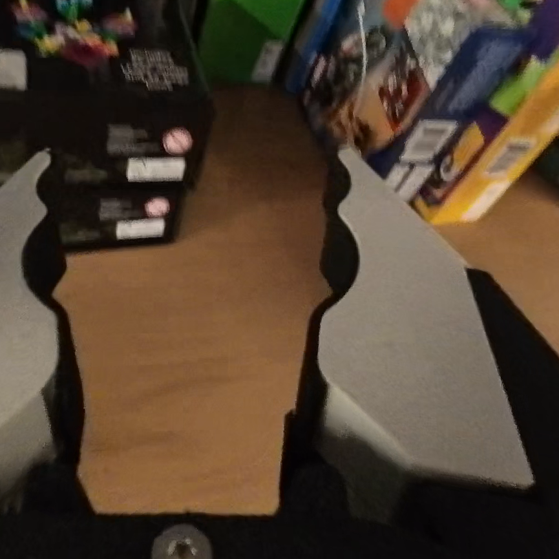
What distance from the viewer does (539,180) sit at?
462 mm

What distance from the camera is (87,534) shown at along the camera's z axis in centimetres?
5.4

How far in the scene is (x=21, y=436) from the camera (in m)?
0.067

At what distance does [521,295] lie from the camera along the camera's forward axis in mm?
377

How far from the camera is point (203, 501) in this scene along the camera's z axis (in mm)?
242

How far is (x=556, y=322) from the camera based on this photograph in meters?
0.373

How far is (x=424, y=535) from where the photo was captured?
0.068 m

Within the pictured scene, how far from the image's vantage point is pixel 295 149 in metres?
0.394

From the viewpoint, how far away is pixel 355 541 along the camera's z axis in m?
0.058
